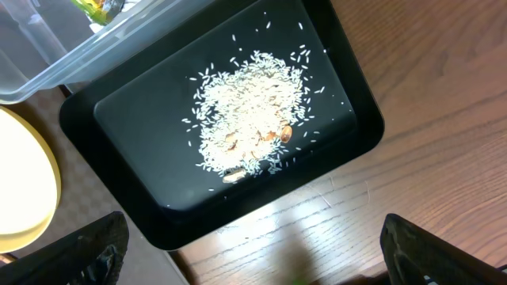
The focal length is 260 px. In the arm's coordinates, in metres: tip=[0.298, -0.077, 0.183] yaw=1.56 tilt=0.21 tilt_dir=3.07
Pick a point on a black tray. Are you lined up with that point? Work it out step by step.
Black tray: at (123, 127)
Where the gripper would land: (249, 135)
Error right in the picture ≈ -0.138 m
Error up in the picture ≈ 0.008 m
Picture right, in the arm's axes = (cos(yaw), sin(yaw)) = (cos(1.56), sin(1.56)) = (0.011, 1.000)
Picture up, in the arm's axes = (-sin(yaw), cos(yaw)) = (-1.000, 0.011)
Move = error right × picture right + error up × picture up = -0.138 × (0.011, 1.000) + 0.008 × (-1.000, 0.011) = (-0.010, -0.138) m
New position = tip + move = (0.298, -0.077) + (-0.010, -0.138) = (0.288, -0.215) m
Length of the move = √((-0.010)² + (-0.138)²) = 0.138 m
Lined up (within 0.02 m)? 0.138 ≥ 0.02, so no
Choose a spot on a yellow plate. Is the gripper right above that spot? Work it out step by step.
Yellow plate: at (30, 182)
Where the gripper would land: (249, 135)
Error right in the picture ≈ -0.255 m
Error up in the picture ≈ -0.058 m
Picture right, in the arm's axes = (cos(yaw), sin(yaw)) = (cos(1.56), sin(1.56)) = (0.011, 1.000)
Picture up, in the arm's axes = (-sin(yaw), cos(yaw)) = (-1.000, 0.011)
Move = error right × picture right + error up × picture up = -0.255 × (0.011, 1.000) + (-0.058) × (-1.000, 0.011) = (0.055, -0.256) m
New position = tip + move = (0.298, -0.077) + (0.055, -0.256) = (0.353, -0.333) m
Length of the move = √(0.055² + (-0.256)²) = 0.262 m
Lined up (within 0.02 m)? 0.262 ≥ 0.02, so no
